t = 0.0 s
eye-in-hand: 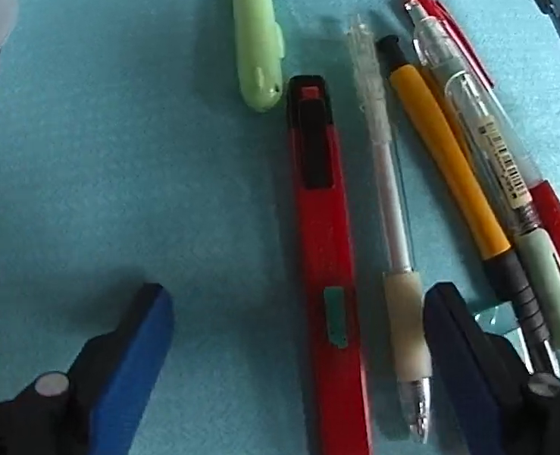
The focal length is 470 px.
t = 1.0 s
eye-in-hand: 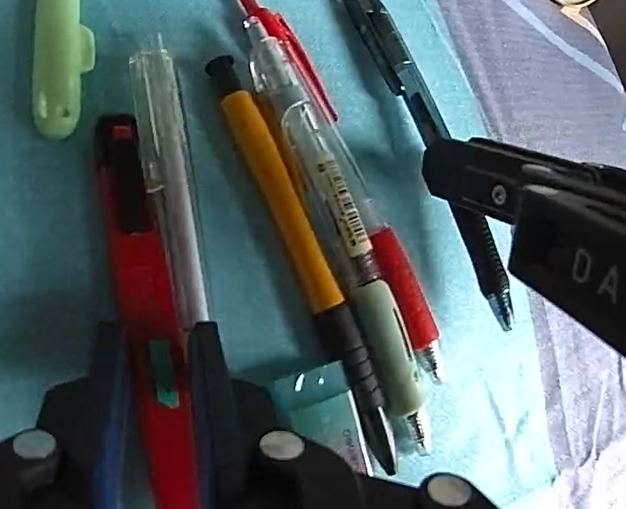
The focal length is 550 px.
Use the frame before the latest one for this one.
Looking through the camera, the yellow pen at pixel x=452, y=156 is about 13.6 cm away.
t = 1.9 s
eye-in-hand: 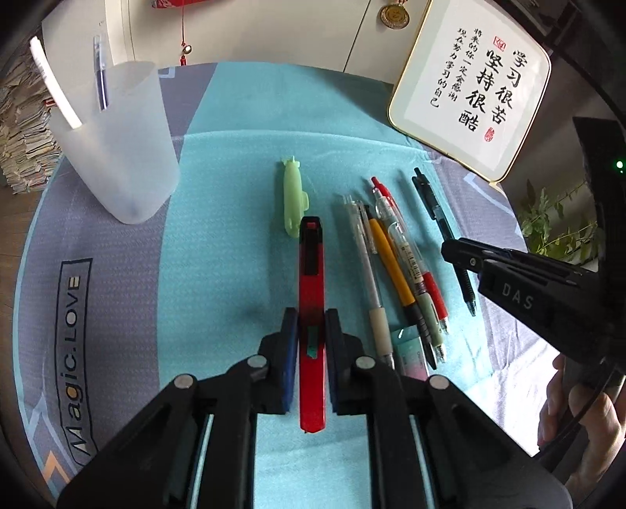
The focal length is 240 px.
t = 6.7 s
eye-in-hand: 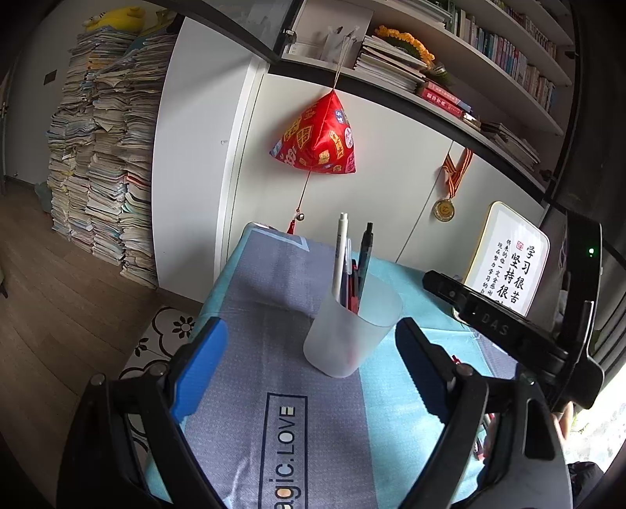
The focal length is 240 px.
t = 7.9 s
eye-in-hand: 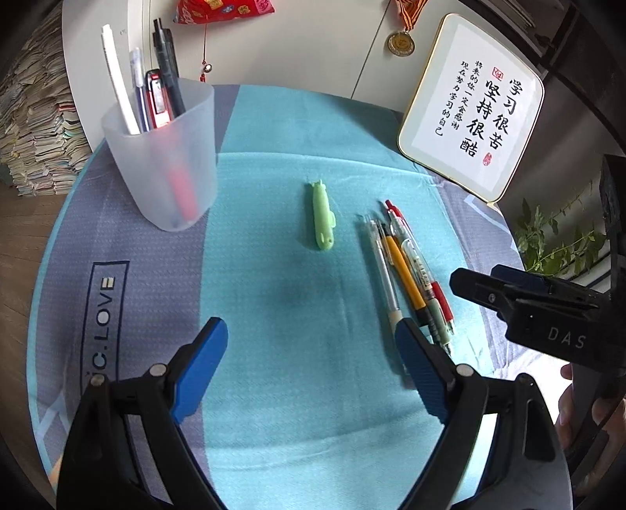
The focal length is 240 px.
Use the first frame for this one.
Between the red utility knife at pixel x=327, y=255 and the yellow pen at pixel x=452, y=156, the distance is 5.1 cm.
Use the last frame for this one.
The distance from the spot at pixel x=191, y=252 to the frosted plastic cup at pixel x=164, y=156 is 7.7 cm.
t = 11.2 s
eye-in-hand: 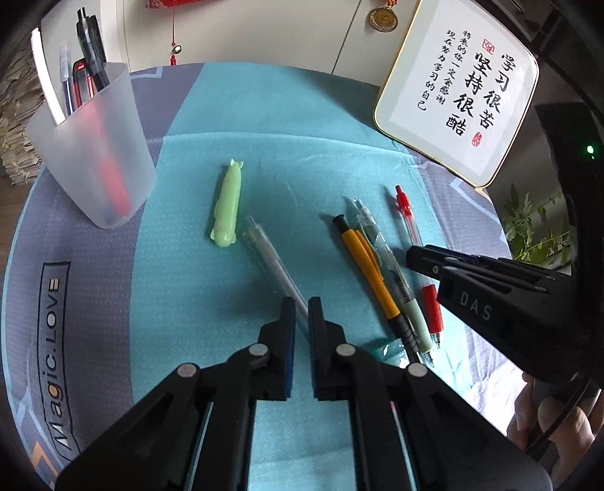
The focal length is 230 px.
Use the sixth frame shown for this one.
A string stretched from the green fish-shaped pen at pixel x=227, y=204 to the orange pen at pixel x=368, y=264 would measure 10.2 cm.
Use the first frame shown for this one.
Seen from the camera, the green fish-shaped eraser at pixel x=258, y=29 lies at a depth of 13.8 cm.
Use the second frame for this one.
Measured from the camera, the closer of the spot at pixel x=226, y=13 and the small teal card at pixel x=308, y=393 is the small teal card at pixel x=308, y=393.
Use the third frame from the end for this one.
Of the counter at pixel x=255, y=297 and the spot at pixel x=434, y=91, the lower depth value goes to the counter at pixel x=255, y=297.
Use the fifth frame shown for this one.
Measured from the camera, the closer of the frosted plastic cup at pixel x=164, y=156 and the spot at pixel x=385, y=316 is the frosted plastic cup at pixel x=164, y=156.
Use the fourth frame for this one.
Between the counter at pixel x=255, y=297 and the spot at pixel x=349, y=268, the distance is 13.5 cm.
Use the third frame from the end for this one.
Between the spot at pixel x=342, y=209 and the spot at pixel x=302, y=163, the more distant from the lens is the spot at pixel x=342, y=209.
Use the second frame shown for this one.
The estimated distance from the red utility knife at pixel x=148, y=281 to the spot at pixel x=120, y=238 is 1.3 cm.
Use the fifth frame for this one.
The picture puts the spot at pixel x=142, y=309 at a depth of 13.3 cm.
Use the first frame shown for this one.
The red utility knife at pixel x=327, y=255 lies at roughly 12.6 cm from the camera.
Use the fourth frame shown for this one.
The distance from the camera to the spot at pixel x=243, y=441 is 14.9 cm.
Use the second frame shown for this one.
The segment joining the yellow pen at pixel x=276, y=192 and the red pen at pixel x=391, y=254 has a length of 3.9 cm.
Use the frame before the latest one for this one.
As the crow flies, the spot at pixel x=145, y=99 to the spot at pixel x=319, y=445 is 25.8 cm.
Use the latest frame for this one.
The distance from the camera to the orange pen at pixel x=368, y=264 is 15.2 cm.
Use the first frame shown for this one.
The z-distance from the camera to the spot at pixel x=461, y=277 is 13.4 cm.
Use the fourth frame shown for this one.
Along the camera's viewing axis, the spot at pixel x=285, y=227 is 68.7 cm out.
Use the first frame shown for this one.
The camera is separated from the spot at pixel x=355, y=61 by 14.6 cm.
